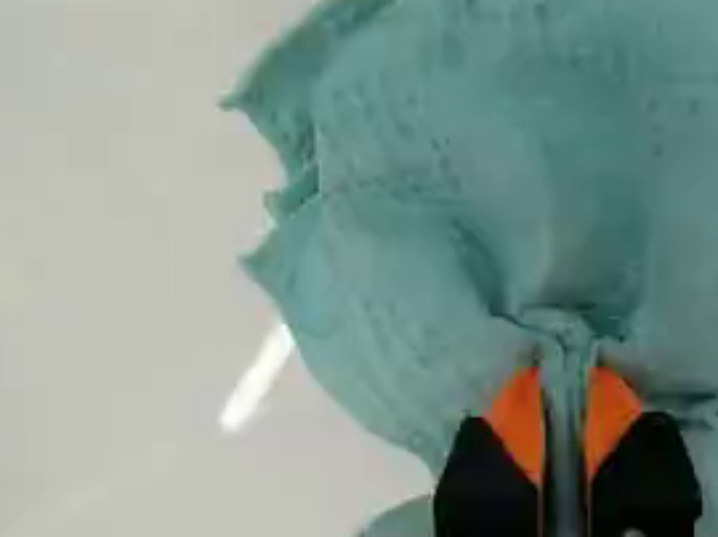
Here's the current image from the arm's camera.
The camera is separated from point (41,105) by 351 millimeters.
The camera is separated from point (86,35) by 319 millimeters.
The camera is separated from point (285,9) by 253 millimeters.
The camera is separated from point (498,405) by 150 millimeters.
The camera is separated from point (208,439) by 357 millimeters.
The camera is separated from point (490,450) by 136 millimeters.
